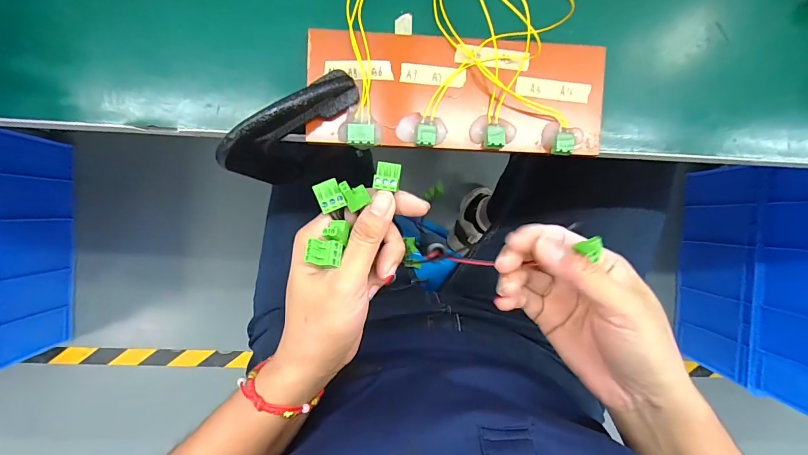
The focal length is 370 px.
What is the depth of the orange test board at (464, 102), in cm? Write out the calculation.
Edges: (307, 81), (604, 96)
Physical span ≈ 19.5 cm
Span in pixels = √((604 − 307)² + (96 − 81)²) = 297 px
Depth = focal length × physical span / span in pixels = 370 × 19.5 / 297 = 24.3 cm
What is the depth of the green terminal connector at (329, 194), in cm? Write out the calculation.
Edges: (323, 181), (335, 211)
Physical span ≈ 2.0 cm
Span in pixels = √((335 − 323)² + (211 − 181)²) = 32 px
Depth = focal length × physical span / span in pixels = 370 × 2.0 / 32 = 23.1 cm
